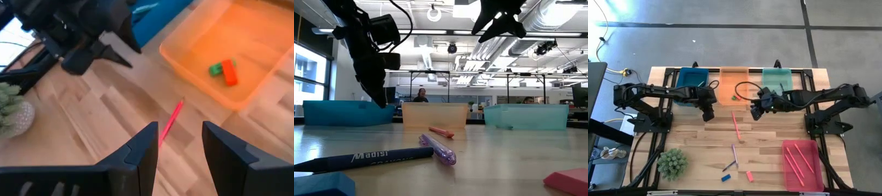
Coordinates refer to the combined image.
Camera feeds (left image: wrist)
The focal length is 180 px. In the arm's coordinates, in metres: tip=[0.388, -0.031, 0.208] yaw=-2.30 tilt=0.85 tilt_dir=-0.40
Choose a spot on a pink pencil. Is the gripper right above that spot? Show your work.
Pink pencil: at (170, 122)
Spot straight below the gripper: (216, 160)
Error right in the image ≈ -0.076 m
Error up in the image ≈ 0.070 m
Image right, in the arm's axes = (cos(yaw), sin(yaw)) = (cos(-2.30), sin(-2.30)) = (-0.666, -0.746)
Image up, in the arm's axes = (-sin(yaw), cos(yaw)) = (0.746, -0.666)
Move = error right × image right + error up × image up = -0.076 × (-0.666, -0.746) + 0.070 × (0.746, -0.666) = (0.103, 0.010) m
Goal = tip + move = (0.388, -0.031) + (0.103, 0.010) = (0.491, -0.021) m
Distance to move = √(0.103² + 0.010²) = 0.103 m
Lined up (within 0.02 m)? 0.103 ≥ 0.02, so no
